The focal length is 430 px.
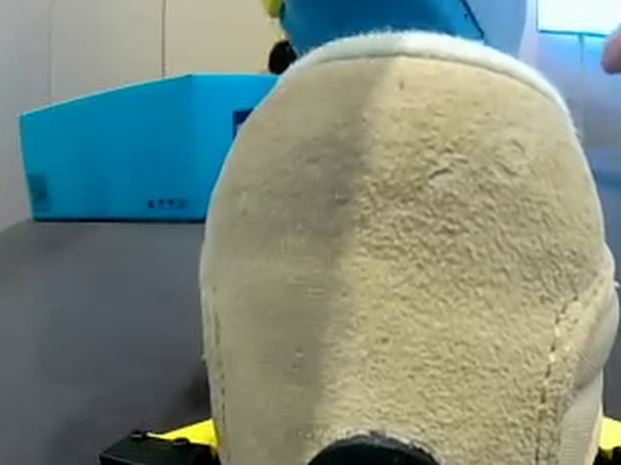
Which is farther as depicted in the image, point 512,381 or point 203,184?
point 203,184

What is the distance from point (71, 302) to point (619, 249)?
411mm

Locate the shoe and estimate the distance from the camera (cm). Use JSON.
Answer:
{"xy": [407, 261], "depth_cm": 5.6}

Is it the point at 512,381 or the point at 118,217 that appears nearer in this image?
the point at 512,381

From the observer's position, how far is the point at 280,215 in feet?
0.210

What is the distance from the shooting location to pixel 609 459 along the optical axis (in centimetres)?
5.9

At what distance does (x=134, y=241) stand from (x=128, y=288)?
4.12 inches

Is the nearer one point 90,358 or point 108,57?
point 90,358

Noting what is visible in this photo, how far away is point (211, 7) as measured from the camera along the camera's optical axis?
91.45 inches

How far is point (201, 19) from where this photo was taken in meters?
2.320

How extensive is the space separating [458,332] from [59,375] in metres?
0.210

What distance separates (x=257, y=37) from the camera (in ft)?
8.347

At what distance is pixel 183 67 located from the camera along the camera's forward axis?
2364mm

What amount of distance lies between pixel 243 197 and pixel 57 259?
14.40 inches

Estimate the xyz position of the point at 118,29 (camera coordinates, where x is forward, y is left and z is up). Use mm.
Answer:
(1953, 1090, 1062)

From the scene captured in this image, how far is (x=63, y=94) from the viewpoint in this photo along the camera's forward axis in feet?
5.732

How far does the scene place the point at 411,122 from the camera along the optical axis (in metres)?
0.057

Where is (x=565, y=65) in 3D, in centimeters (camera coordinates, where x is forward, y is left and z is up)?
(155.8, -108.9, 77.4)
